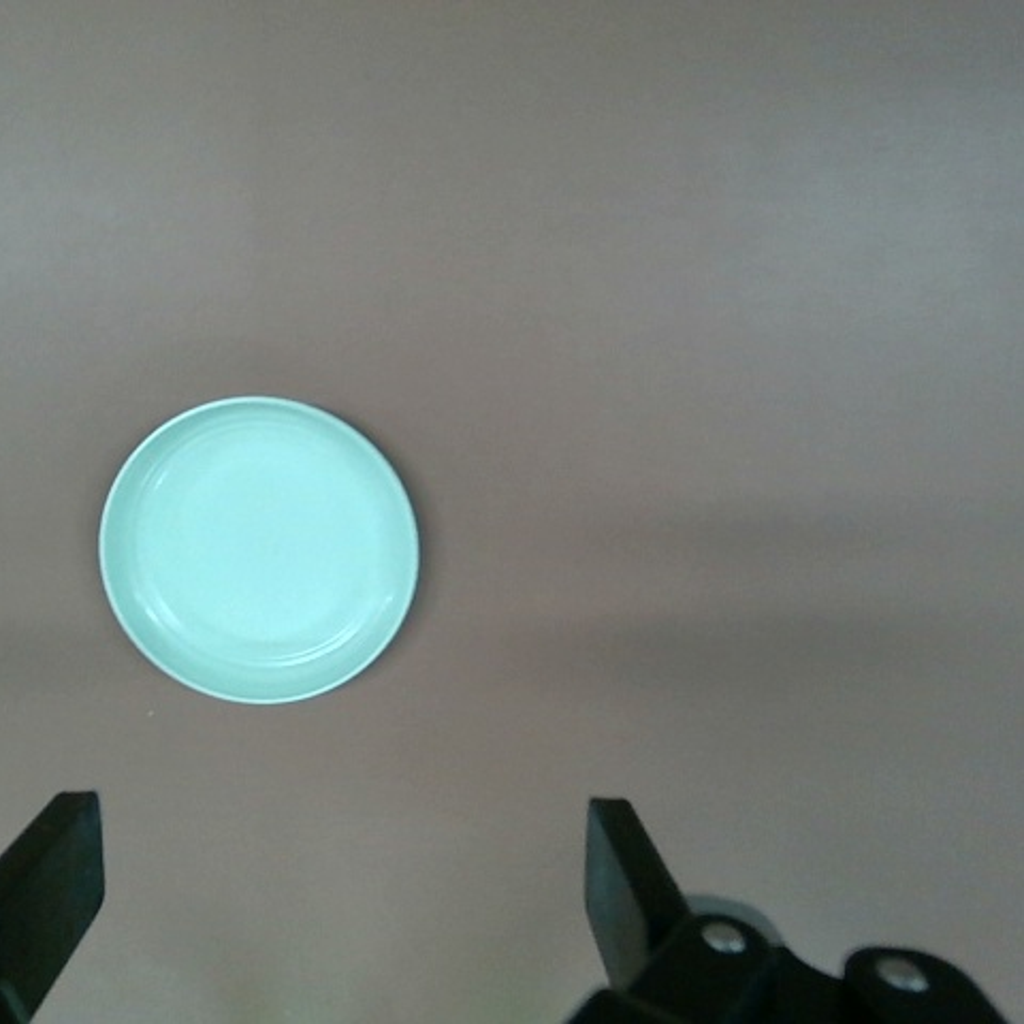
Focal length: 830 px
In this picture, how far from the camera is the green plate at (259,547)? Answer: ~21.1 inches
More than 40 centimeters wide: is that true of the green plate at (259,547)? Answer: No
